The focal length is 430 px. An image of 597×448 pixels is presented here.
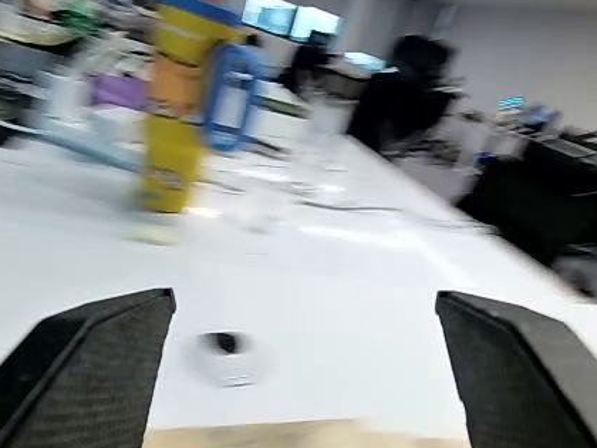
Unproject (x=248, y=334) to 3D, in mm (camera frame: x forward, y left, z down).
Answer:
(321, 39, 85)

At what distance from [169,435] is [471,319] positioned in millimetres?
166

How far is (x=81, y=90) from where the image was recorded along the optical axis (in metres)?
0.576

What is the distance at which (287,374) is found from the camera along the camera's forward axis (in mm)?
293

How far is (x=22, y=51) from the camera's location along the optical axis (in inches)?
36.84

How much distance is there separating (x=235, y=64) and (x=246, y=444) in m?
0.338

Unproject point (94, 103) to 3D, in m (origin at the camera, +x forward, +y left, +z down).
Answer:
(0.604, 0.275, -0.160)

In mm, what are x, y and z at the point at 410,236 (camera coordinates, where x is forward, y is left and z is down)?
(663, -172, 21)

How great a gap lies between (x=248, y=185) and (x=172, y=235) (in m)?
0.213

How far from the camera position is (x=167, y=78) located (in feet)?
1.415

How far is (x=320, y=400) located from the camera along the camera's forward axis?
28.0cm

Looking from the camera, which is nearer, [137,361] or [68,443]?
[68,443]

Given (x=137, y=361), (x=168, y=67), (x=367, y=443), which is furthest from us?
(x=168, y=67)

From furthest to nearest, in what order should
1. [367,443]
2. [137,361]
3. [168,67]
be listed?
1. [168,67]
2. [367,443]
3. [137,361]

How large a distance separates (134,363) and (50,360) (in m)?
0.020

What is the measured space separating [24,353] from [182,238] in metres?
0.384

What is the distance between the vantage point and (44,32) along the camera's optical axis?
3.753 ft

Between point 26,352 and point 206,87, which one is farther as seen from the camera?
point 206,87

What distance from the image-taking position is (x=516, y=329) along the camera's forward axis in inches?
2.67

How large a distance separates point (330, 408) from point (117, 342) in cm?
23.4

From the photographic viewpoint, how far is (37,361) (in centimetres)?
5.9

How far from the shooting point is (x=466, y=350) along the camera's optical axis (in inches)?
3.22
